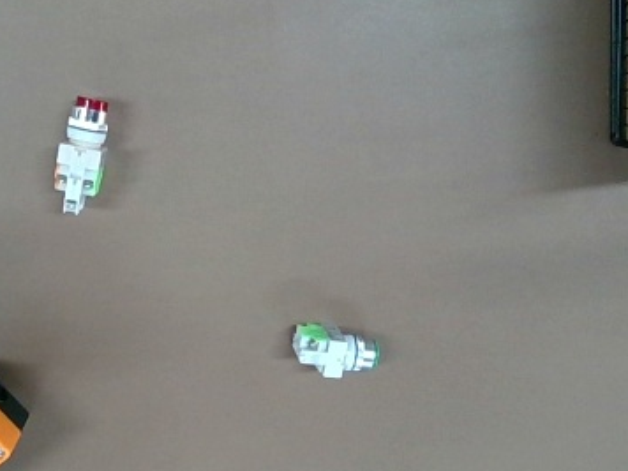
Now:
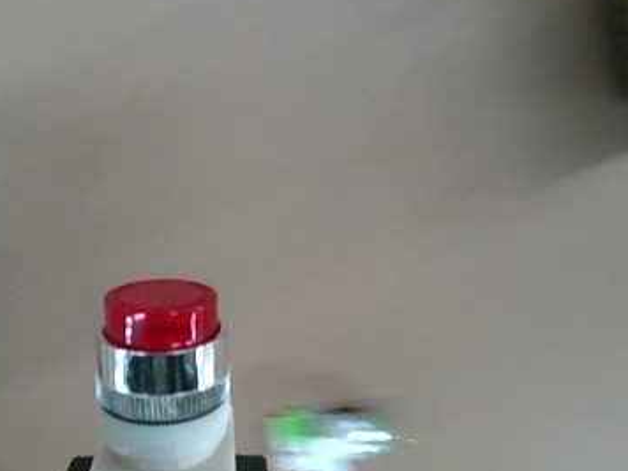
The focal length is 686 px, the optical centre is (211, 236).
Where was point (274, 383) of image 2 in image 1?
[303, 297]
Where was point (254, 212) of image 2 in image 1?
[326, 153]
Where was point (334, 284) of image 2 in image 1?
[369, 227]
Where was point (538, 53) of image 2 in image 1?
[553, 92]
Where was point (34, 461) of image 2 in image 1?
[99, 312]
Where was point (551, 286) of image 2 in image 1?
[529, 276]
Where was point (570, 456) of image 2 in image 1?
[517, 430]
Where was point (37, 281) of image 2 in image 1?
[154, 161]
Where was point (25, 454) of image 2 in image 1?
[95, 304]
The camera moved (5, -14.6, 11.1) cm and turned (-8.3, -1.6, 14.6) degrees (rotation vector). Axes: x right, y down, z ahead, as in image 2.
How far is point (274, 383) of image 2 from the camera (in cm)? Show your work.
In image 1: (303, 297)
Lens distortion: small
With the camera's turn undone = (303, 297) rotated by (8.3, 1.6, -14.6) degrees = (322, 171)
Parallax in y = 171 - 383 = -212 px
Pixels from centre = 171 - 236 = -65 px
Depth = (focal length * move down - pixels from centre * move ahead) / parallax = (686 * (-14.6) - (-65) * 11.1) / (-212) = (-10015.6 - (-721.5)) / (-212) = -9294.1 / (-212) = 43.8 cm
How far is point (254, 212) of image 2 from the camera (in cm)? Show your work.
In image 1: (326, 153)
Lens distortion: small
With the camera's turn undone = (326, 153) rotated by (8.3, 1.6, -14.6) degrees = (311, 20)
Parallax in y = 20 - 212 = -192 px
Pixels from centre = 20 - 236 = -216 px
Depth = (focal length * move down - pixels from centre * move ahead) / parallax = (686 * (-14.6) - (-216) * 11.1) / (-192) = (-10015.6 - (-2397.6)) / (-192) = -7618 / (-192) = 39.7 cm
